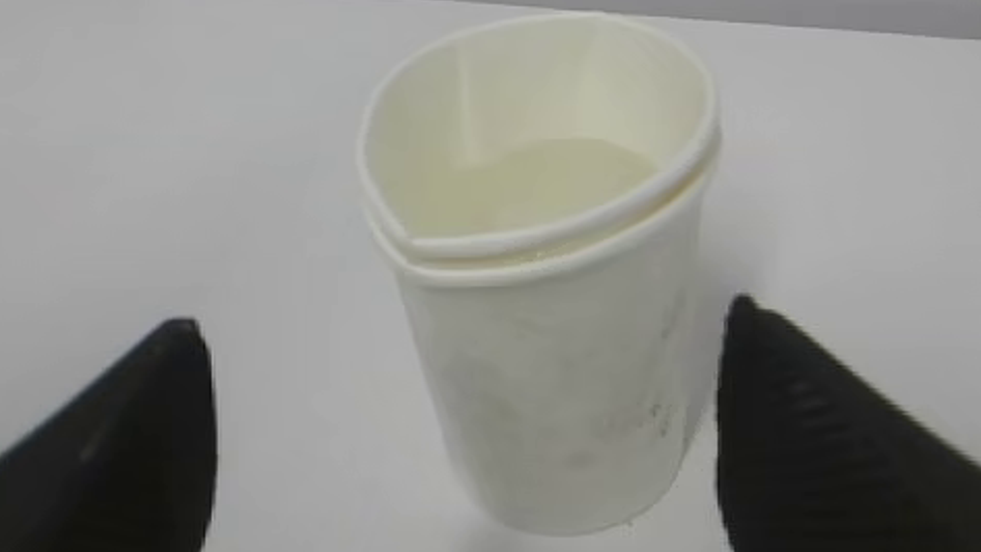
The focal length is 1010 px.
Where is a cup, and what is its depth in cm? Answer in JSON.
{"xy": [538, 154], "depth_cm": 22.4}
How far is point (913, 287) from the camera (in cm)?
26.0
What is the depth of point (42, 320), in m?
0.292
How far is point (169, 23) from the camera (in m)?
0.450
